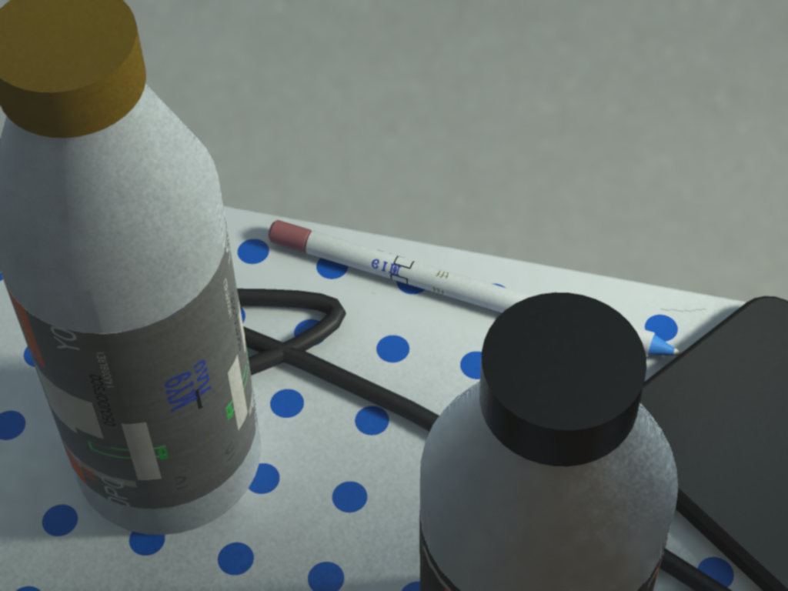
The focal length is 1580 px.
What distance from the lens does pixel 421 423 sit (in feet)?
1.44

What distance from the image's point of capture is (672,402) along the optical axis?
43.7cm

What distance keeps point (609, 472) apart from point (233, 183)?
1.24 metres

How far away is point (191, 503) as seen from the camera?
41.4 centimetres

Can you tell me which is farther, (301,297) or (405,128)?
(405,128)

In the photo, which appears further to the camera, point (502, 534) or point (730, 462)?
point (730, 462)

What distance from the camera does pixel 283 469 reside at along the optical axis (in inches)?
17.16

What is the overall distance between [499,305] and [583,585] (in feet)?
0.53

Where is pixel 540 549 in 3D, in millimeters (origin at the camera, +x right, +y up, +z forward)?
(28, -48, 302)

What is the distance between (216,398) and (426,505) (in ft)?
0.28

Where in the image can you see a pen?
(419, 274)

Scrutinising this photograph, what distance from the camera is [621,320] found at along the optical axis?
29.2 cm

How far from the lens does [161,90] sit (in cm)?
158.6

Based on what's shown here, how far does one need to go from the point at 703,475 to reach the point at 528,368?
0.15 m

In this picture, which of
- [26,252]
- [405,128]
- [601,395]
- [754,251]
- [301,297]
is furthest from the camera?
[405,128]

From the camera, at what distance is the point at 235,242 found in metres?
0.48

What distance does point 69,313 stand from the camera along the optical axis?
1.119 ft

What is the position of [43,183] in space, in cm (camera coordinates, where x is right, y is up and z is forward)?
(-7.1, 2.3, 32.1)
